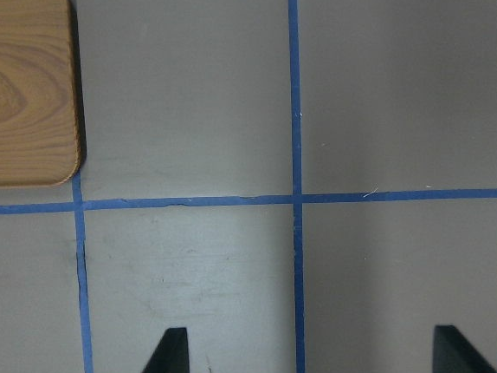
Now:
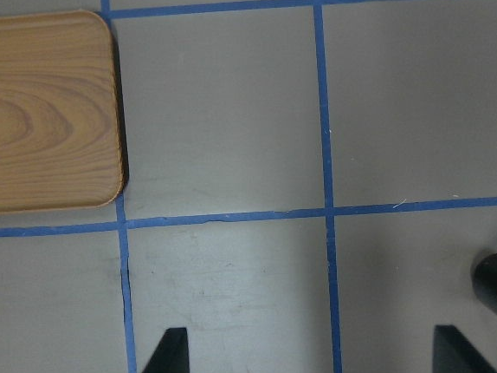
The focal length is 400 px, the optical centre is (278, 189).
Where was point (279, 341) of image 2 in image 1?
[241, 331]
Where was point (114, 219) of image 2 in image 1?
[70, 200]
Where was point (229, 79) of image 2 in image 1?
[195, 54]
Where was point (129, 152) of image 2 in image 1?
[87, 128]
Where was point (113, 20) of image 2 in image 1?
out of view
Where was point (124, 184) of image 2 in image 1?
[80, 163]
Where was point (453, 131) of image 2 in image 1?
[429, 119]
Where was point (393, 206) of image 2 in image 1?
[364, 195]
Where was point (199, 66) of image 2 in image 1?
[163, 39]
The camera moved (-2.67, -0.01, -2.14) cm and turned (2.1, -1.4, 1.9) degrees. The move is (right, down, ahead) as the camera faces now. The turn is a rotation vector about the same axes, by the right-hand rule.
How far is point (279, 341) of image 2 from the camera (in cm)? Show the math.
Match in image 1: (241, 331)
Lens distortion: small
With the camera's turn undone = (241, 331) rotated by (-2.1, 1.4, -1.9) degrees = (255, 348)
Shift in x = 255 − 279 = -24 px
Pixels from centre = 255 − 278 = -23 px
Depth = (focal length × move right − pixels from centre × move ahead) ÷ shift = (400 × (-2.67) − (-23) × (-2.14)) ÷ (-24) = (-1068 − 49.22) ÷ (-24) = -1117.22 ÷ (-24) = 46.6 cm
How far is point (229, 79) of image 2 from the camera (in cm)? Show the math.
Match in image 1: (195, 54)
Lens distortion: small
With the camera's turn undone = (195, 54) rotated by (-2.1, 1.4, -1.9) degrees = (202, 73)
Shift in x = 202 − 229 = -27 px
Pixels from centre = 202 − 278 = -76 px
Depth = (focal length × move right − pixels from centre × move ahead) ÷ shift = (400 × (-2.67) − (-76) × (-2.14)) ÷ (-27) = (-1068 − 162.64) ÷ (-27) = -1230.64 ÷ (-27) = 45.6 cm
